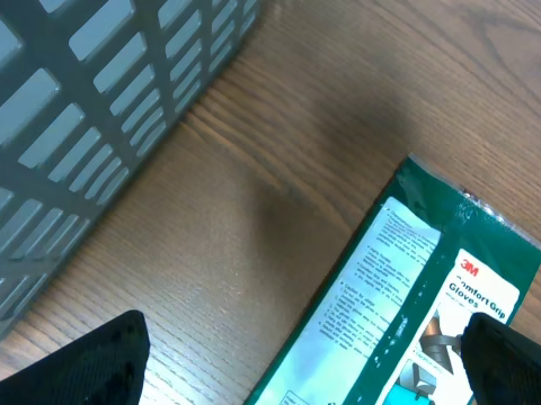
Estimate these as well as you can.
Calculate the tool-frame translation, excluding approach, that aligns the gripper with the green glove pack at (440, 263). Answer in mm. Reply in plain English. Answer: In the gripper's frame, pointing the fingers straight at the green glove pack at (440, 263) calls for a shift of 105 mm right and 93 mm down.
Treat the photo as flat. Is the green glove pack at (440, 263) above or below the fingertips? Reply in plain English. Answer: In the photo, the green glove pack at (440, 263) is above the fingertips.
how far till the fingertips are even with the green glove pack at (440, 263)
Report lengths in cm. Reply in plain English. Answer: The approach-axis offset between the TCP and the green glove pack at (440, 263) is 16.1 cm.
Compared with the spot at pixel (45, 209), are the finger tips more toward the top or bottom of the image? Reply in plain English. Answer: The finger tips are closer to the bottom edge than the spot at pixel (45, 209).
